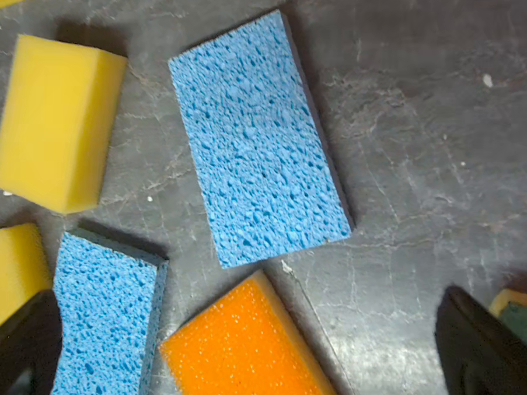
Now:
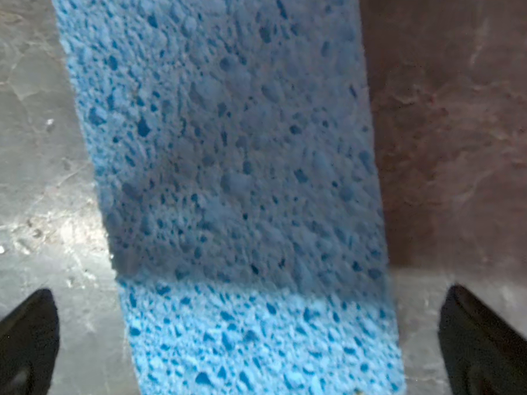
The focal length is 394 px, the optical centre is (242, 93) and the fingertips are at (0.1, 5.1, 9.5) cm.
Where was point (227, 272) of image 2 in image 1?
[251, 179]
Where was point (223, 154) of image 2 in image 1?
[242, 120]
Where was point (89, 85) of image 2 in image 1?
[185, 100]
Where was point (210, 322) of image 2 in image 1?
[246, 208]
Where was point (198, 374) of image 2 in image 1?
[244, 240]
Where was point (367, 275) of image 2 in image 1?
[317, 168]
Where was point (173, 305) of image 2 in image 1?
[228, 201]
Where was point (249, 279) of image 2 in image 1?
[262, 181]
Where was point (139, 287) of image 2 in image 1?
[212, 194]
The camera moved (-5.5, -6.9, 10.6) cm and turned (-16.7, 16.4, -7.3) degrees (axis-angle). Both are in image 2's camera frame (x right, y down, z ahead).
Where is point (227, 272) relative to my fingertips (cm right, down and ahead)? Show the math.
In image 1: (251, 179)
Lens distortion: small
Without the rotation = (251, 179) rotated by (16.7, -16.4, 7.3) degrees = (132, 56)
Parallax in y = 56 - 272 = -216 px
Pixels from centre = 56 - 93 = -37 px
Depth = (focal length * move down - pixels from centre * move ahead) / parallax = (394 * (-6.9) - (-37) * 10.6) / (-216) = (-2718.6 - (-392.2)) / (-216) = -2326.4 / (-216) = 10.8 cm
Right of the camera ≈ -0.4 cm
Down from the camera ≈ 4.6 cm
Offset = (right, down, depth) - fingertips = (-0.4, 4.6, 10.8) - (0.1, 5.1, 9.5) = (-0.5, -0.5, 1.3) cm
Between the fingers? maybe
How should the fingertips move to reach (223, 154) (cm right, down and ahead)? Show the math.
In image 1: (242, 120)
Lens distortion: small
Without the rotation = (242, 120) rotated by (16.7, -16.4, 7.3) degrees = (128, -6)
Parallax in y = -6 - 154 = -160 px
Pixels from centre = -6 - 93 = -99 px
Depth = (focal length * move down - pixels from centre * move ahead) / parallax = (394 * (-6.9) - (-99) * 10.6) / (-160) = (-2718.6 - (-1049.4)) / (-160) = -1669.2 / (-160) = 10.4 cm
Right of the camera = (x - centre x) * depth / focal length = (223 - 242) * 10.4 / 394 = -0.5 cm
Down from the camera = (y - centre y) * depth / focal length = (154 - 93) * 10.4 / 394 = 1.6 cm
Offset = (right, down, depth) - fingertips = (-0.5, 1.6, 10.4) - (0.1, 5.1, 9.5) = (-0.6, -3.5, 0.9) cm
Between the fingers? no
